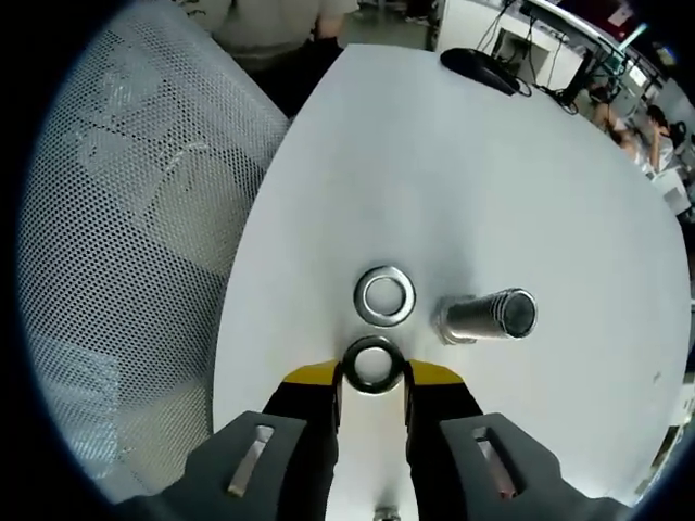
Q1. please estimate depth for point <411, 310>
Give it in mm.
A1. around 131 mm

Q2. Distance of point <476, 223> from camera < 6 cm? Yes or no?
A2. no

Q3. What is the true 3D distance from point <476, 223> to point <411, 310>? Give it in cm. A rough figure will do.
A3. around 8 cm

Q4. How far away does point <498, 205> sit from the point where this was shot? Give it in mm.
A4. around 151 mm

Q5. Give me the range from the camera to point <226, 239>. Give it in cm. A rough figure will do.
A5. around 17 cm

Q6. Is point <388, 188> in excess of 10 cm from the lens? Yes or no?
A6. yes

